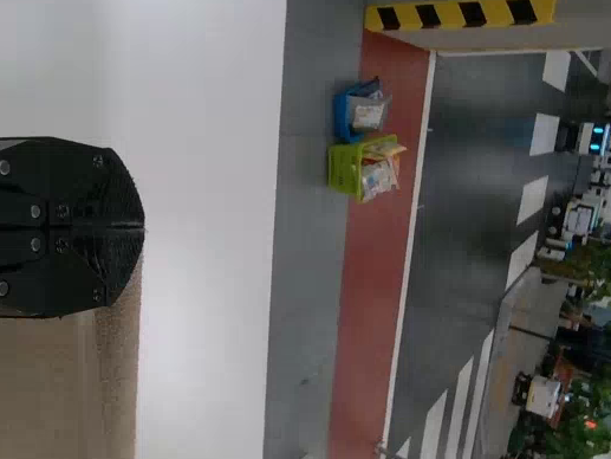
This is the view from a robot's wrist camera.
* **camera range to the spot at column 270, row 146 (m):** 0.55
* **the spot at column 384, row 236 distance to camera (m):** 2.82
* **the spot at column 517, row 103 distance from viewpoint (m):** 4.89
